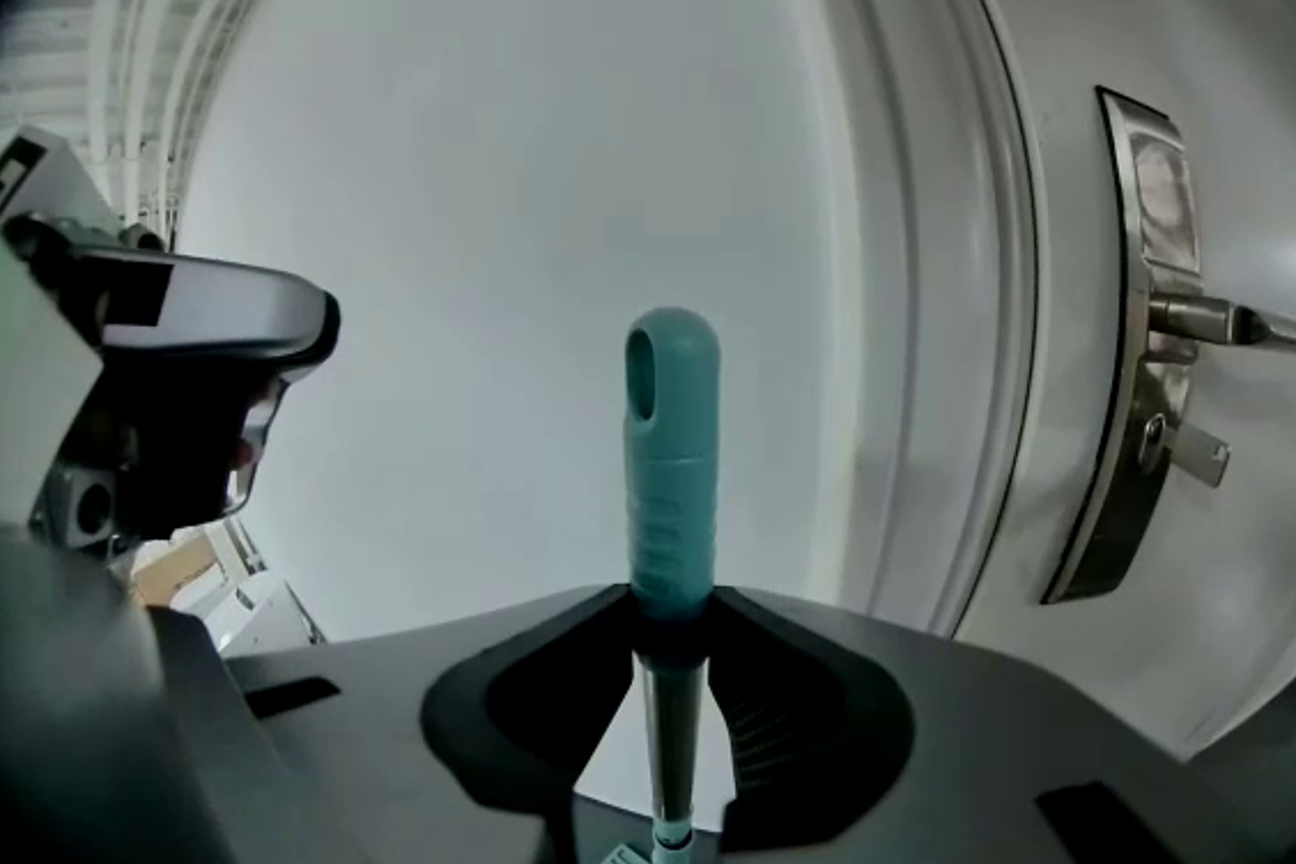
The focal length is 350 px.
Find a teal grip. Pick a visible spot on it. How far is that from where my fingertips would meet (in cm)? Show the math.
Where the fingertips would meet: pixel (659, 564), depth ≈ 10.7 cm
Teal grip: pixel (672, 352), depth ≈ 7.8 cm
Forward = object depth - fingertip depth = 7.8 - 10.7 = -2.9 cm
Right of the fingertips ≈ 0.5 cm
Down from the fingertips ≈ -6.4 cm
Distance = √(forward² + right² + down²) = √((-2.9)² + 0.5² + (-6.4)²) = 7.0 cm
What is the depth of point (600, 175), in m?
0.172
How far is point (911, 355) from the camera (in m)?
0.135
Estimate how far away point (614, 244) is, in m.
0.182
